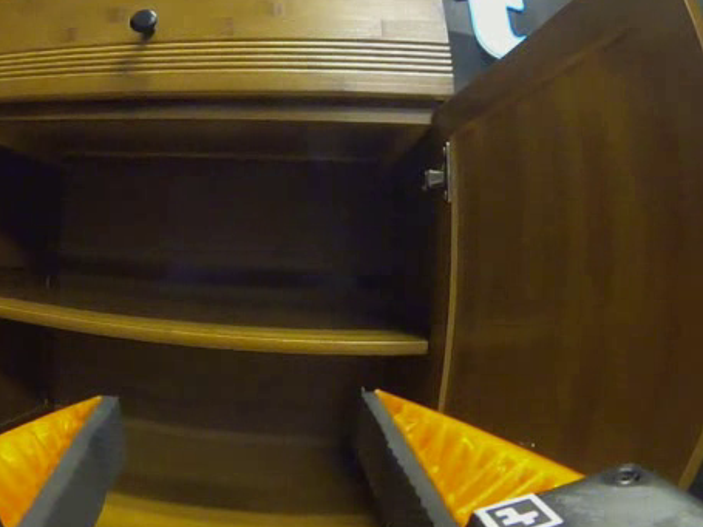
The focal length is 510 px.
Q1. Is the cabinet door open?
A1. Yes, the door on the right is swung open.

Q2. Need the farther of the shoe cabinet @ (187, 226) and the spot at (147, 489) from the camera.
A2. shoe cabinet @ (187, 226)

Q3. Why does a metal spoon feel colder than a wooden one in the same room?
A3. Metal conducts heat away from your hand faster than wood does.

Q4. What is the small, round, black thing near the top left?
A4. A knob

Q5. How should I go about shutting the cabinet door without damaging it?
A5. Swing it gently on its hinge, keeping the gripper and fingers clear of the edge.

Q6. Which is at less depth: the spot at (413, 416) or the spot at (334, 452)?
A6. spot at (413, 416)

